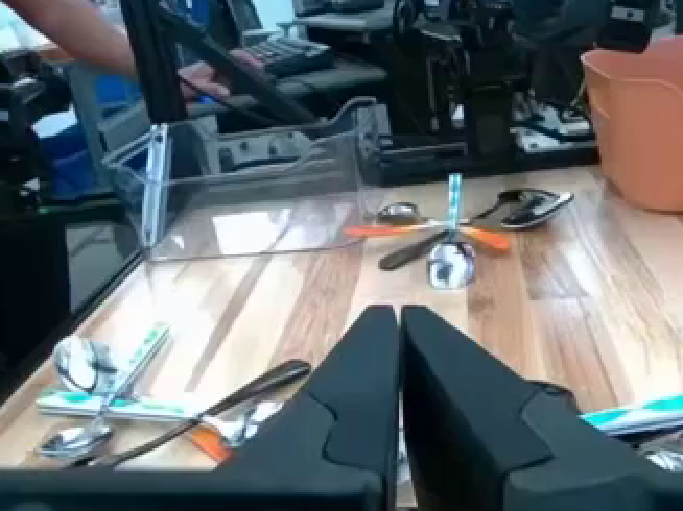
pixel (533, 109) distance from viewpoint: 74 centimeters.
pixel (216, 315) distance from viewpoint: 51 centimeters.
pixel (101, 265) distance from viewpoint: 65 centimeters.
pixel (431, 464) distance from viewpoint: 8 centimeters.
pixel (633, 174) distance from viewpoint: 58 centimeters.
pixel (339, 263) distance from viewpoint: 56 centimeters.
